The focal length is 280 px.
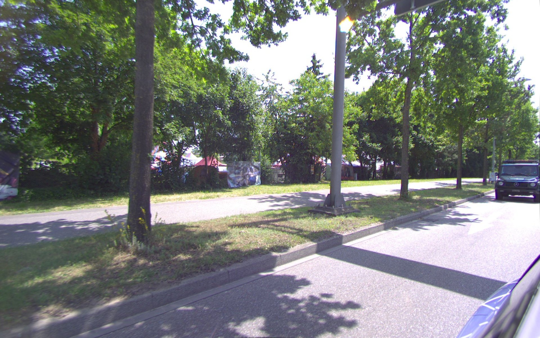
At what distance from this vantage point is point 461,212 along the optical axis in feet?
31.8

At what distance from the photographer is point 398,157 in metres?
32.9

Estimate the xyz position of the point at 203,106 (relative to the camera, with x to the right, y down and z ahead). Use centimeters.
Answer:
(-343, -311, 1511)

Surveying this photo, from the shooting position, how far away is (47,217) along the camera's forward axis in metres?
6.48

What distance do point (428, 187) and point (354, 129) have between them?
1330 cm

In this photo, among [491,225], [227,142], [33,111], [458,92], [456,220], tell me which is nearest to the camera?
[491,225]

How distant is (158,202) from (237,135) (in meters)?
11.5

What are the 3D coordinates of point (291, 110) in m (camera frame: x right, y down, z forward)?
(2.55, -5.40, 28.61)

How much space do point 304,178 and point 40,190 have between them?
65.9 feet

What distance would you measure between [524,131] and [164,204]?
4043 cm

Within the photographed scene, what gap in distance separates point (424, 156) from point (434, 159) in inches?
180

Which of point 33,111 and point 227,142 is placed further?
point 227,142

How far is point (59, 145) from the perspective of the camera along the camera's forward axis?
1254 centimetres

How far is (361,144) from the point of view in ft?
101

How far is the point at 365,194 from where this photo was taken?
13565 millimetres

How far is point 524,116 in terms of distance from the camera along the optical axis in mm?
31125

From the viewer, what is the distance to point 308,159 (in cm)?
2557

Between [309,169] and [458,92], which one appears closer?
[458,92]

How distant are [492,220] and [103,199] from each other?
1253 cm

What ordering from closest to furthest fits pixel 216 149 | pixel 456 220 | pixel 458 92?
pixel 456 220, pixel 458 92, pixel 216 149

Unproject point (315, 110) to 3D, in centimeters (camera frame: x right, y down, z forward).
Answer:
(397, -433, 2267)

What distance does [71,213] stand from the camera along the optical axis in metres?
7.03

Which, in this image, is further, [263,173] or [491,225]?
[263,173]
